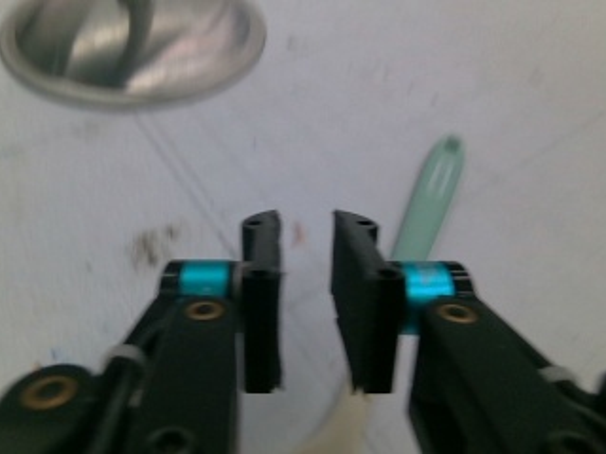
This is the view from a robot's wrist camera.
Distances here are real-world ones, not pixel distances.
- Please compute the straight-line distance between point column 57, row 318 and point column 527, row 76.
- 27.3 cm.
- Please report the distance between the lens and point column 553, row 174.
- 20.5 cm.
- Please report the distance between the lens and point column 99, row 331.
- 13.0 cm.
